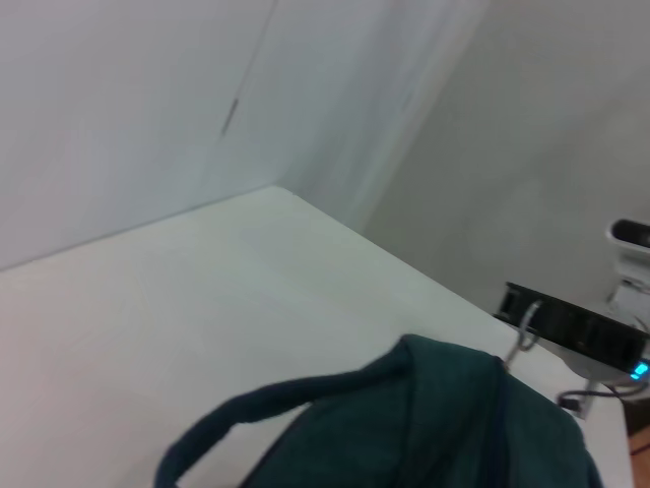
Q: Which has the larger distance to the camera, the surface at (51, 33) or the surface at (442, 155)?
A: the surface at (442, 155)
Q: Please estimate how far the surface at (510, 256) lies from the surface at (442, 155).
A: 337 mm
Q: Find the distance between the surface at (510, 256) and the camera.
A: 1705 mm
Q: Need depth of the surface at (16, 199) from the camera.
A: 462 mm
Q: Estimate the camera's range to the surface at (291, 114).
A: 830 mm
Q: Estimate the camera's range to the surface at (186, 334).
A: 543 mm
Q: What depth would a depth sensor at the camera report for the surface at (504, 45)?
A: 1563 mm
